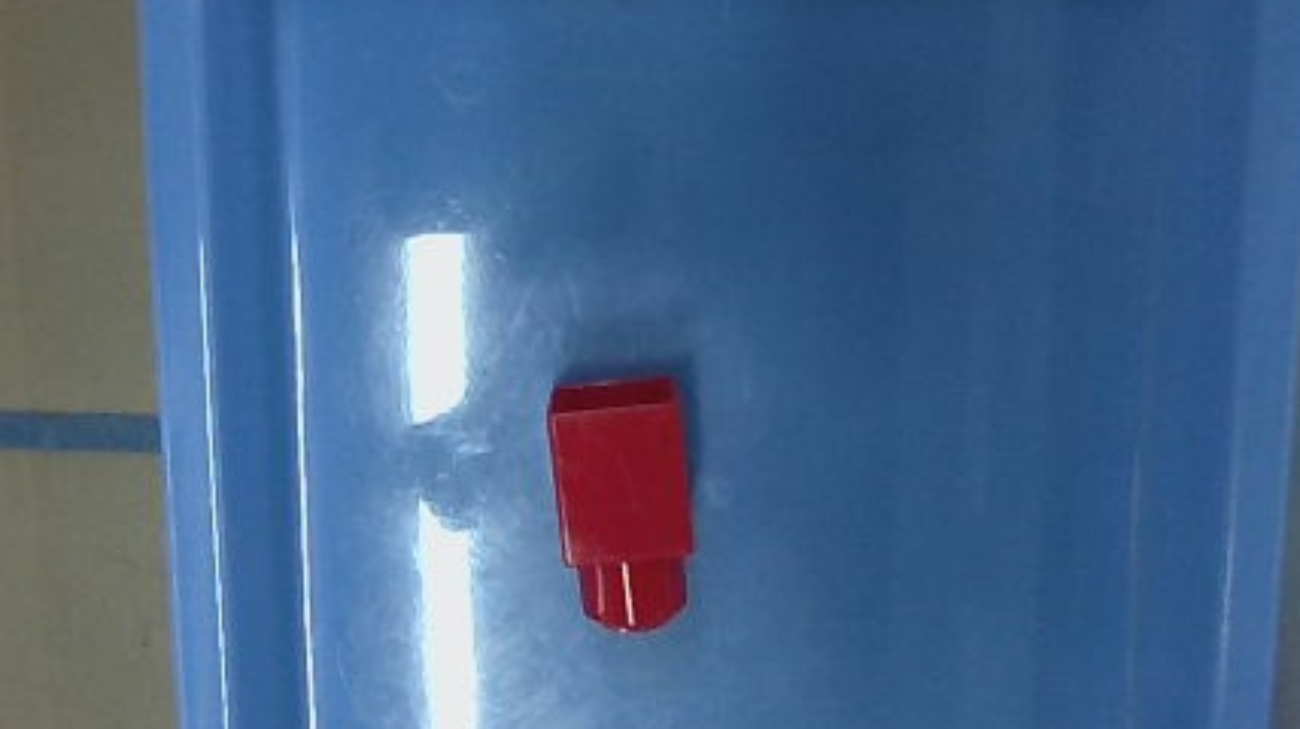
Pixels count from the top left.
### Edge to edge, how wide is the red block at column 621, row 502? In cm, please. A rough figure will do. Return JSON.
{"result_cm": 3}

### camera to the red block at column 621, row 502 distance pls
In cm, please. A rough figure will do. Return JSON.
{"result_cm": 31}

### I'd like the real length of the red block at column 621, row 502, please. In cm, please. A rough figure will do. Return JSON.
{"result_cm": 6}

